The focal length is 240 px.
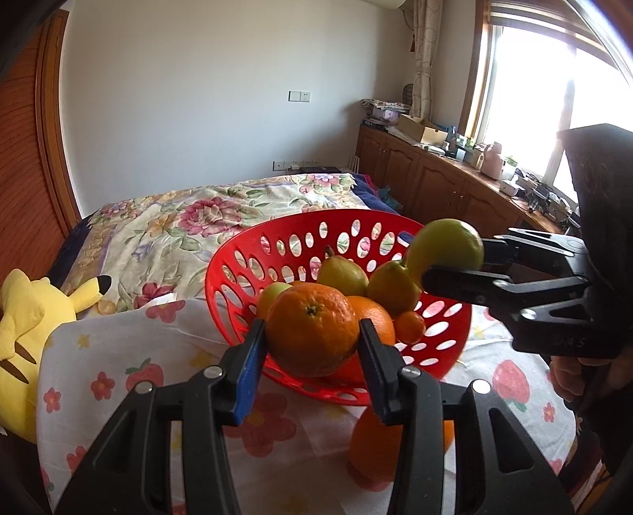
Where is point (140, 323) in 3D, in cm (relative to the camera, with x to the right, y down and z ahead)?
(-21.2, 7.4, 23.4)

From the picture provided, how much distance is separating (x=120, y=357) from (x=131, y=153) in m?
1.87

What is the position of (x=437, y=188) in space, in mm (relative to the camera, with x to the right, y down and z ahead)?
(782, -472, 1358)

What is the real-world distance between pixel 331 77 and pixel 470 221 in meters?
1.51

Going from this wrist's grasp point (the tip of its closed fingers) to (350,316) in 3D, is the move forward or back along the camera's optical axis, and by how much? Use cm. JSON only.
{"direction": "back", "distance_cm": 2.5}

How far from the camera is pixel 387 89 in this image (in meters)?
1.74

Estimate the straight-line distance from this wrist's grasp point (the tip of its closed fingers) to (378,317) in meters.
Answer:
0.08

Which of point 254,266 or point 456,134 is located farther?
point 456,134

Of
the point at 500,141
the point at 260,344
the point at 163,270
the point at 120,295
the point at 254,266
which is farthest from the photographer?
the point at 500,141

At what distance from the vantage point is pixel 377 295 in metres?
0.23

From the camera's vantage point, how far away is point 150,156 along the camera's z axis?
1.42m

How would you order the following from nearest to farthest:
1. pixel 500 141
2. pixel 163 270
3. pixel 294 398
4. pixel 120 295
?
pixel 294 398, pixel 120 295, pixel 163 270, pixel 500 141

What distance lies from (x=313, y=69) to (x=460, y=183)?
1376 mm

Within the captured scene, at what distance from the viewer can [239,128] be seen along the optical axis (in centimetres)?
159.1

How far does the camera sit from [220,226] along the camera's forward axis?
874 millimetres

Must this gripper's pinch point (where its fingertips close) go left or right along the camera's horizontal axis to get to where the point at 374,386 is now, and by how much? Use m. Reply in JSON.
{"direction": "right", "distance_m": 0.022}

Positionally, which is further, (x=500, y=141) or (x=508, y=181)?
(x=500, y=141)

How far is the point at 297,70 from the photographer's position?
56.01 inches

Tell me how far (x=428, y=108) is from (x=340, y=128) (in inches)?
31.10

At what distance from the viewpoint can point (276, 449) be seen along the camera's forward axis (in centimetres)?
16.3

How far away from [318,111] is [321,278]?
191.8 centimetres

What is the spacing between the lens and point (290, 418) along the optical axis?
18.8cm

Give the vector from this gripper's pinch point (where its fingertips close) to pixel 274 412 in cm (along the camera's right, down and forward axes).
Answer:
(-3.7, 10.2, 6.0)

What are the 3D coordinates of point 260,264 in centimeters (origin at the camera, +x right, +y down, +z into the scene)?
(-5.9, 0.2, 25.9)

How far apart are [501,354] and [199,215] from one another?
1046 millimetres

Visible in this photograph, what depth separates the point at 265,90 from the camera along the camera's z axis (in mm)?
1459
